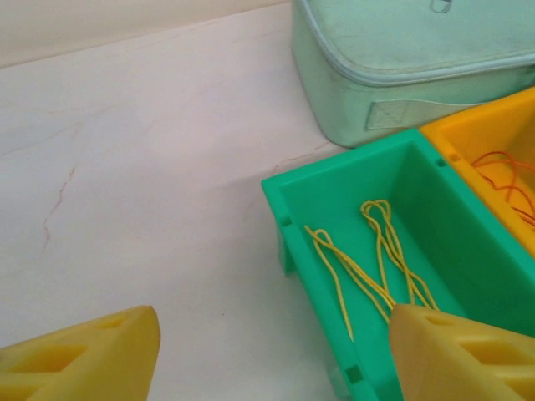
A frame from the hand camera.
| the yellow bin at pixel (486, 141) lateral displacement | 17.5 centimeters right |
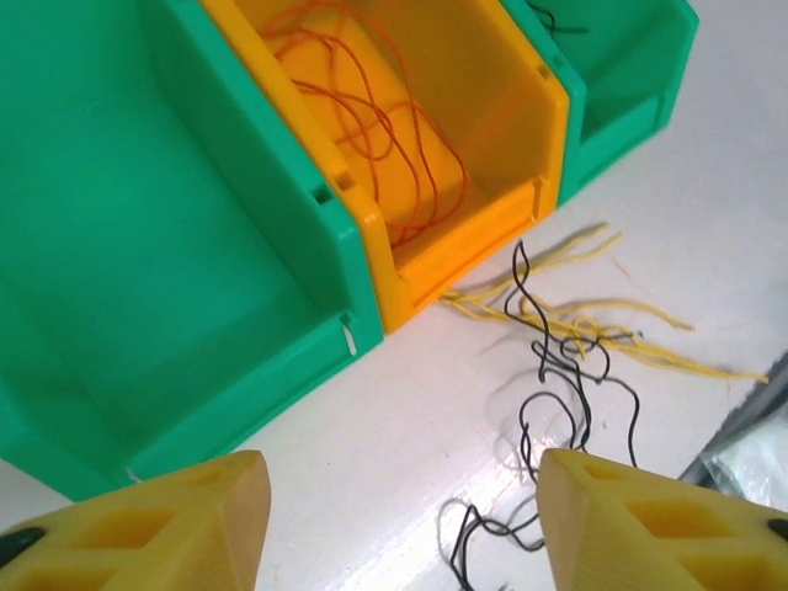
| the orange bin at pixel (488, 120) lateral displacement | 4.5 centimeters right |
